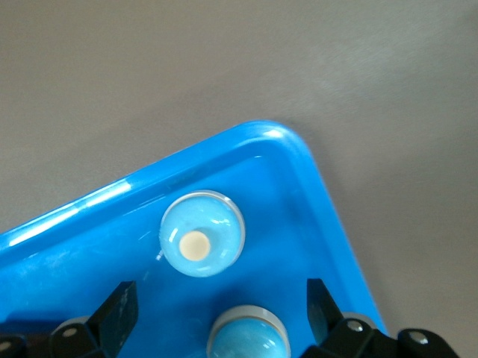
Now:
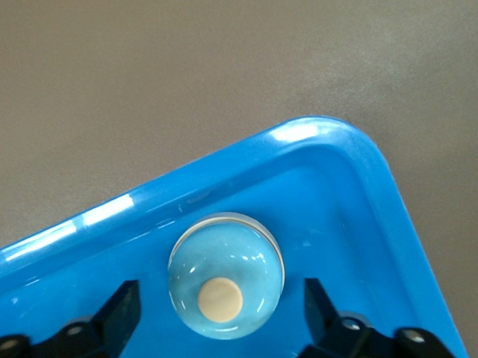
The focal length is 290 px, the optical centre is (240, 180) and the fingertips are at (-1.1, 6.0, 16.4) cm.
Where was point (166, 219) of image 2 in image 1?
[159, 195]
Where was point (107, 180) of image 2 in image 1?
[115, 167]
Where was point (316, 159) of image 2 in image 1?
[267, 151]
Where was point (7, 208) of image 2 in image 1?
[42, 188]
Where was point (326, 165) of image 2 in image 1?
[275, 156]
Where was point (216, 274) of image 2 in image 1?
[192, 229]
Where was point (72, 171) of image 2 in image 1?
[89, 161]
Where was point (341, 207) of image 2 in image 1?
[286, 190]
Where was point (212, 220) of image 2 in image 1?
[191, 195]
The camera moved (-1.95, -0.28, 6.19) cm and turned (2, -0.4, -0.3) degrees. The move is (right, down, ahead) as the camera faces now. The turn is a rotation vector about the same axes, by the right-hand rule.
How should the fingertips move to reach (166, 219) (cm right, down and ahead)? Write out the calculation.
Match in image 1: (159, 195)
Lens distortion: small
Corrected for the turn = (159, 195) rotated by (-2, 0.4, 0.3) degrees = (161, 205)
Parallax in y = 205 − 219 = -14 px
Pixels from centre = 205 − 180 = 25 px
Depth = (focal length × move down − pixels from centre × move ahead) / parallax = (290 × (-0.28) − 25 × 6.19) / (-14) = (-81.2 − 154.75) / (-14) = -235.95 / (-14) = 16.9 cm
Right of the camera = (x − centre x) × depth / focal length = (166 − 240) × 16.9 / 290 = -4.3 cm
Down from the camera = (y − centre y) × depth / focal length = (219 − 180) × 16.9 / 290 = 2.3 cm
From the fingertips = (right, down, depth) − fingertips = (-4.3, 2.3, 16.9) − (-1.1, 6.0, 16.4) = (-3.2, -3.7, 0.5) cm
Would the fingertips close on that exact spot? no
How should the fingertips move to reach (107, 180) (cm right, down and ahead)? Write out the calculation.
Match in image 1: (115, 167)
Lens distortion: small
Corrected for the turn = (115, 167) rotated by (-2, 0.4, 0.3) degrees = (118, 177)
Parallax in x = 118 − 107 = 11 px
Pixels from centre = 118 − 240 = -122 px
Depth = (focal length × move right − pixels from centre × move ahead) / parallax = (290 × (-1.95) − (-122) × 6.19) / 11 = (-565.5 − (-755.18)) / 11 = 189.68 / 11 = 17.2 cm
Right of the camera = (x − centre x) × depth / focal length = (107 − 240) × 17.2 / 290 = -7.9 cm
Down from the camera = (y − centre y) × depth / focal length = (180 − 180) × 17.2 / 290 = 0.0 cm
From the fingertips = (right, down, depth) − fingertips = (-7.9, 0.0, 17.2) − (-1.1, 6.0, 16.4) = (-6.8, -6.0, 0.8) cm
Would the fingertips close on that exact spot? no
